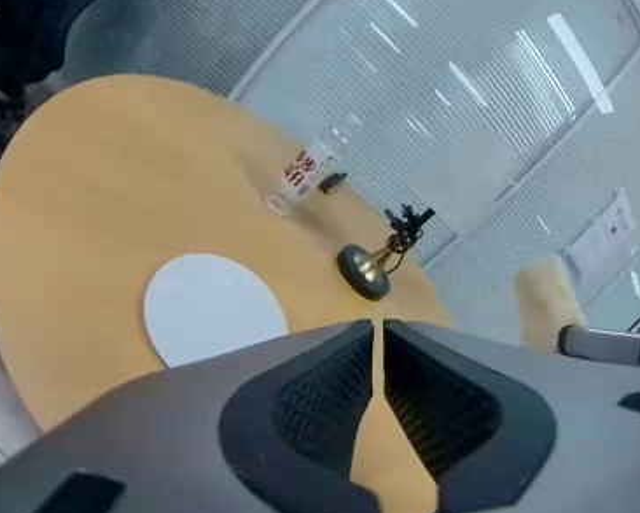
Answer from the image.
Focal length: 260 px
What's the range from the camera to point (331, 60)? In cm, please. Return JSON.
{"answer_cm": 79.0}

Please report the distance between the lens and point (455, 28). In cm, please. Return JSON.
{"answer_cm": 63.4}

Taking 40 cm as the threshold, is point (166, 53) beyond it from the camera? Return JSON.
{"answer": true}

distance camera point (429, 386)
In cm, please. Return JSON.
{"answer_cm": 8.8}

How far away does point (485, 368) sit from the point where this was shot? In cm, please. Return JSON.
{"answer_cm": 7.2}

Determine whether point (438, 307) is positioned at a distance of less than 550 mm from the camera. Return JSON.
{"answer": false}

